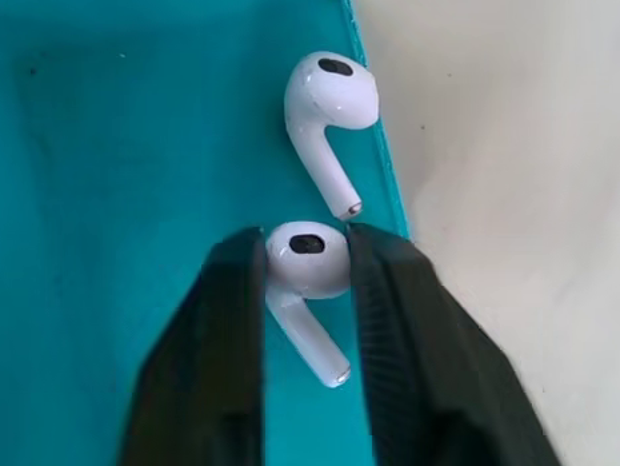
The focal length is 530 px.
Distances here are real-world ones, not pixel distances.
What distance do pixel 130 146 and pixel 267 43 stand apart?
0.04 metres

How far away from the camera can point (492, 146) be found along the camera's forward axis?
0.431ft

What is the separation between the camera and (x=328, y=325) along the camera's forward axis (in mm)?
117

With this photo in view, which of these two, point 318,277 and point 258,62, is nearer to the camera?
point 318,277

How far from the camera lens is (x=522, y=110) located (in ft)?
0.43

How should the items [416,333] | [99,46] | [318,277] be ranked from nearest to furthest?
[416,333] → [318,277] → [99,46]

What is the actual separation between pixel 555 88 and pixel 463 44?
26 millimetres

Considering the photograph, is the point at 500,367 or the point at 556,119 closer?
the point at 500,367

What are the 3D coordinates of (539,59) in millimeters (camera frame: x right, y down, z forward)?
(58, -44, 132)

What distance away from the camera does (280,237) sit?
3.95 inches

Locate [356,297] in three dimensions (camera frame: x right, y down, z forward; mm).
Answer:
(8, 11, 93)

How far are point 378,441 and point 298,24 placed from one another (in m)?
0.09

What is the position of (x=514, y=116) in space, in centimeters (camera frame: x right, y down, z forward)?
(5.1, -2.9, 13.2)

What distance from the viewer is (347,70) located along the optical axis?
0.10m

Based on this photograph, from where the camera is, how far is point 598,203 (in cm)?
13.4

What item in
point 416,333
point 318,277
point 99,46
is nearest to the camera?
point 416,333

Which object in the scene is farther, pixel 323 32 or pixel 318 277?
pixel 323 32

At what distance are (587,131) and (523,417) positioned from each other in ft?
0.31

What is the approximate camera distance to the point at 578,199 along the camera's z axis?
0.439 ft

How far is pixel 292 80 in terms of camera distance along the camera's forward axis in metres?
0.11

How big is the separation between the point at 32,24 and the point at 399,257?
3.52 inches

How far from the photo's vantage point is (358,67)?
10.5 cm

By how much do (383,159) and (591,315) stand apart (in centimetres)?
6.5
